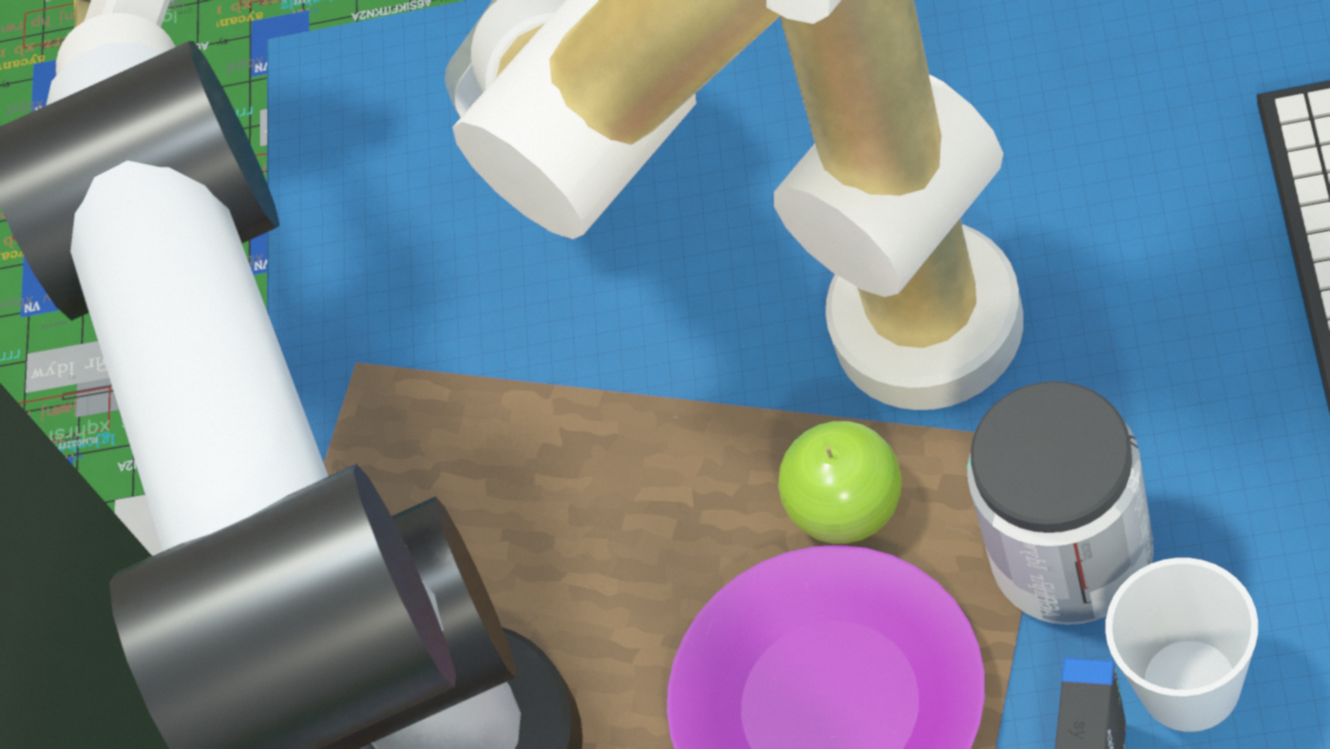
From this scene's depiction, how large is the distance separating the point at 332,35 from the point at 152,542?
92.2cm

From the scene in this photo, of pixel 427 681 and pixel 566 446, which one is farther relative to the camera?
pixel 566 446

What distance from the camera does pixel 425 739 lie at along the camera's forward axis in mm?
1441

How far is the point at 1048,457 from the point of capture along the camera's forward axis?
4.673ft

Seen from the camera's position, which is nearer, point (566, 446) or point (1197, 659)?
point (1197, 659)

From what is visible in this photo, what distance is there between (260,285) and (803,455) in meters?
1.31

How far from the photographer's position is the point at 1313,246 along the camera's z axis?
5.170 ft

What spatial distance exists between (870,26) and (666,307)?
389 millimetres

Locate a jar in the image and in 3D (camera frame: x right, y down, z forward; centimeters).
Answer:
(1059, 500), at (20.0, 6.4, 141.2)

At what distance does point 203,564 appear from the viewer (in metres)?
1.11

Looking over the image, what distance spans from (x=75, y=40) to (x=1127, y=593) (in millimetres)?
606

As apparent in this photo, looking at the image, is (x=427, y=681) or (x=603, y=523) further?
(x=603, y=523)

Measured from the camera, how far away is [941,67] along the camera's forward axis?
5.612 feet

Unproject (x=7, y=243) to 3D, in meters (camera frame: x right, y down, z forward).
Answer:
(-0.669, -0.133, 2.835)

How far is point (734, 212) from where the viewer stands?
1.69 metres

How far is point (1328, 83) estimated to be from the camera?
162.9 centimetres

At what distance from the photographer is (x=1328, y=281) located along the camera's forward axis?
1563 mm

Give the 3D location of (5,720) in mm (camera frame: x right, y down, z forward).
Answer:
(-499, 261, 2110)
